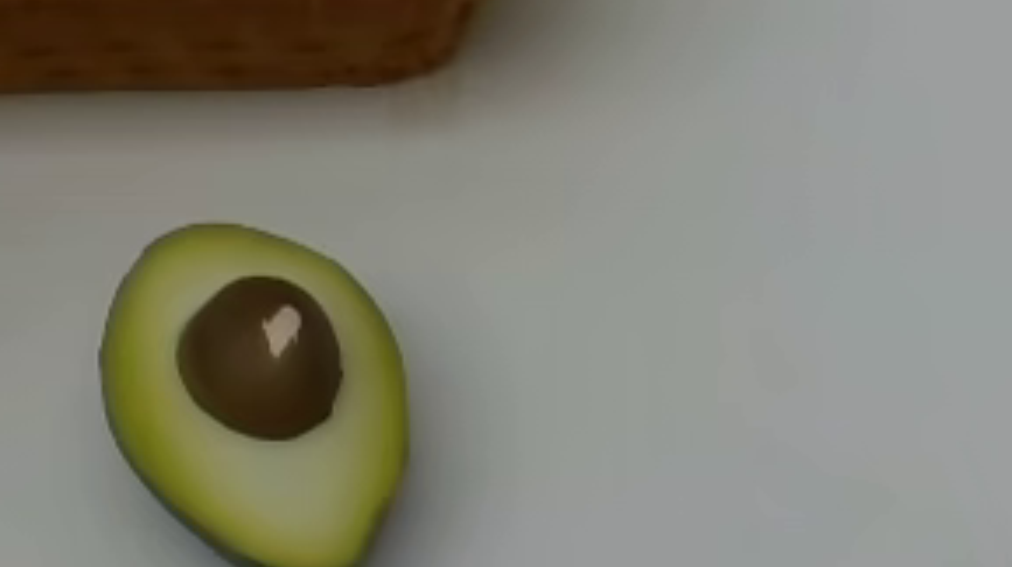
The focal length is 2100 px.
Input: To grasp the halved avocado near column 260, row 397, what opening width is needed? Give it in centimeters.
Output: about 7.2cm
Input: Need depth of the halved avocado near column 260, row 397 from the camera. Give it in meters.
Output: about 0.440m
